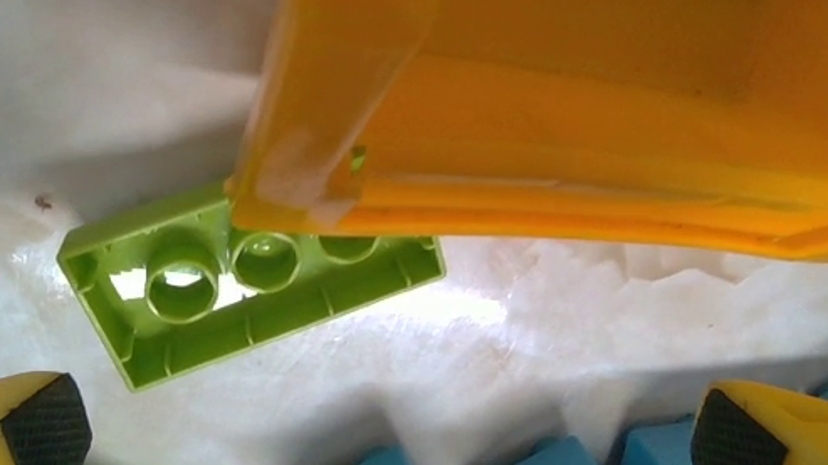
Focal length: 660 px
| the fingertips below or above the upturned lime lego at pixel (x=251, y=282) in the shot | below |
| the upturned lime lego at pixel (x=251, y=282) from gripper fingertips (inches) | 1.6 |
